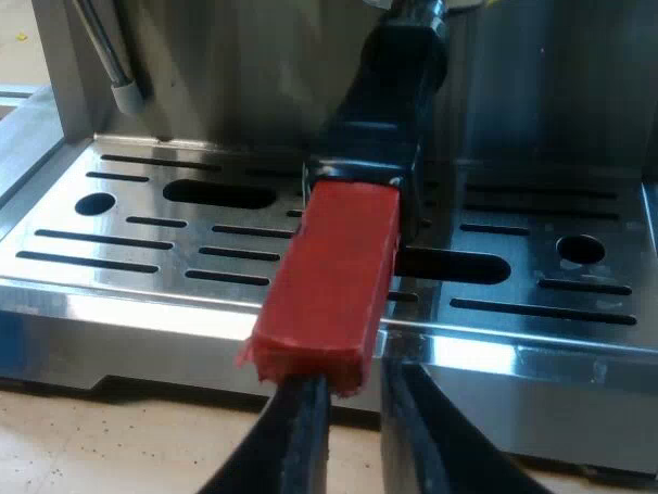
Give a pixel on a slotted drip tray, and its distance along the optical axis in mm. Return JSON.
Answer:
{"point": [144, 252], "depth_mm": 294}
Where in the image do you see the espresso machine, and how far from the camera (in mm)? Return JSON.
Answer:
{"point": [251, 67], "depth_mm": 326}
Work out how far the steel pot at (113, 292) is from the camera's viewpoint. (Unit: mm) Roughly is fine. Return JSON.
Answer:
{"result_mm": null}
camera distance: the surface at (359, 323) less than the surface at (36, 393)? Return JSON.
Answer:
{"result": true}
